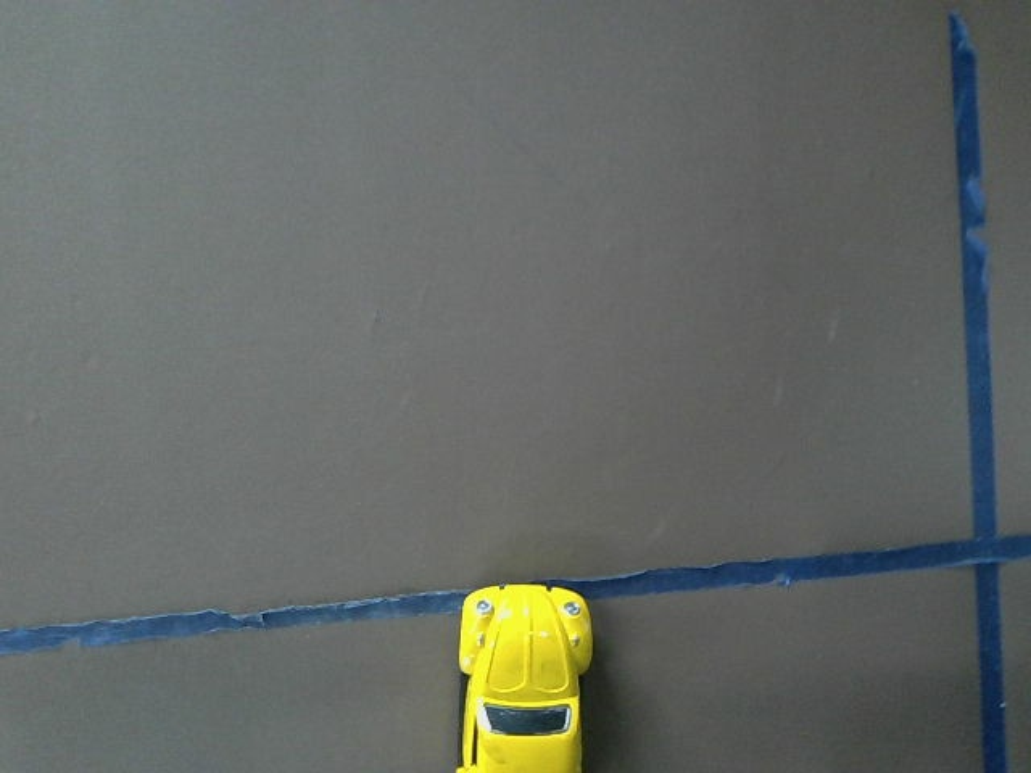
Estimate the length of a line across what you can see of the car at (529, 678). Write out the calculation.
Actual size: about 4.1 cm
Edges: (464, 678), (578, 679)
Size in pixels = sqrt((578 - 464)^2 + (679 - 678)^2) = 114 px
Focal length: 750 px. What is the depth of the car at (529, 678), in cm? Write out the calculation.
Distance from the camera = focal length * actual size / size in pixels = 750 * 4.1 / 114 = 27.0 cm
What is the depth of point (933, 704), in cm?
29.8
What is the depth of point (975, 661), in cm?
29.9
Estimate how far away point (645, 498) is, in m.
0.284
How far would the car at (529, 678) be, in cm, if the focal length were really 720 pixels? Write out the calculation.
Distance from the camera = focal length * actual size / size in pixels = 720 * 4.1 / 114 = 25.9 cm
